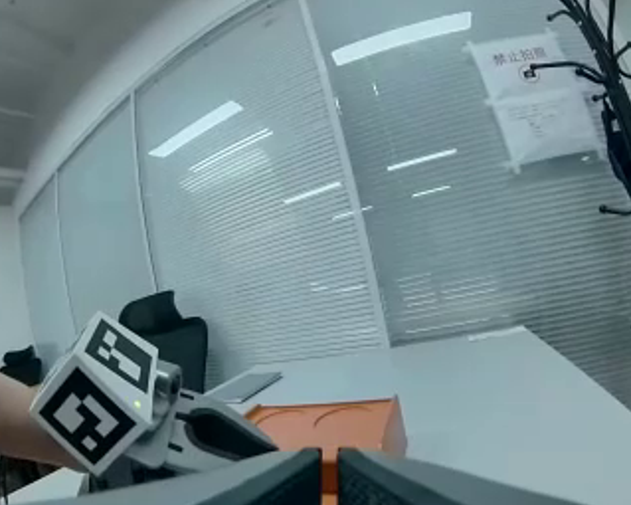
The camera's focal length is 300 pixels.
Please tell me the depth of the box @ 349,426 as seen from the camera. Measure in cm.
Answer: ~34.3 centimetres
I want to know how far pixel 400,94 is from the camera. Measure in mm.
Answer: ~1020 millimetres
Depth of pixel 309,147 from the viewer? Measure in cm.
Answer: ~113.6 centimetres
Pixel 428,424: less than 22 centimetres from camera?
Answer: no
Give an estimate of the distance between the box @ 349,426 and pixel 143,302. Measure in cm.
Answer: ~124.2 centimetres
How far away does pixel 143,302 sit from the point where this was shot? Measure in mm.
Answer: ~1258 millimetres
